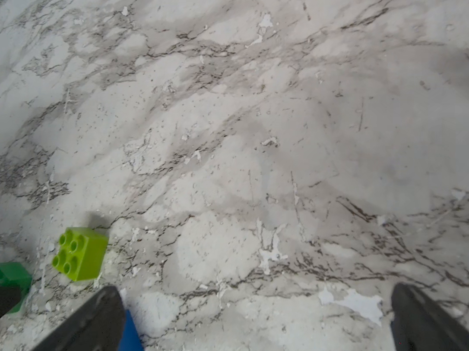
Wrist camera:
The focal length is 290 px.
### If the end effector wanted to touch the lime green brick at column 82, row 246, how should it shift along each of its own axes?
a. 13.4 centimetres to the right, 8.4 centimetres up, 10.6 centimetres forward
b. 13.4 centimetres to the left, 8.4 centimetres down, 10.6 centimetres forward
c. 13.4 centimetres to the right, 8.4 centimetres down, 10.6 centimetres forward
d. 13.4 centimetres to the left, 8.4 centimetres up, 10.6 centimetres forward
b

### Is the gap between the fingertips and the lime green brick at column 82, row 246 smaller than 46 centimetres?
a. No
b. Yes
b

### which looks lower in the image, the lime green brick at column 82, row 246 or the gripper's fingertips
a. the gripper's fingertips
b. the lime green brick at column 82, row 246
a

